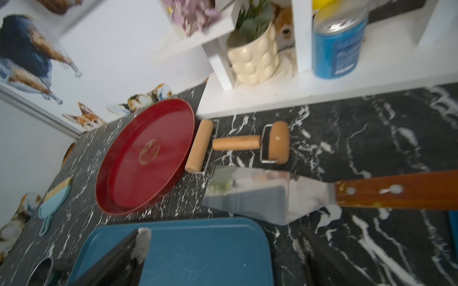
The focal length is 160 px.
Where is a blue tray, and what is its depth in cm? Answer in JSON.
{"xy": [212, 251], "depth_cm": 22.7}
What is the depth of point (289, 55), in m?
0.35
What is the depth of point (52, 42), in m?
0.46
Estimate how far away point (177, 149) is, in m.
0.38
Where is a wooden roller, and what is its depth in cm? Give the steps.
Location: (198, 152)
Endpoints: (191, 172), (209, 120)
Size in the image = √((209 − 191)² + (172 − 120)²) = 55 px
Physical size ≈ 11.2 cm
Distance = focal length × physical size ÷ size in the image = 160 × 11.2 ÷ 55 = 32.6 cm
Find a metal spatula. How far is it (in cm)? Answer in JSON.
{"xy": [271, 196], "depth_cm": 23.4}
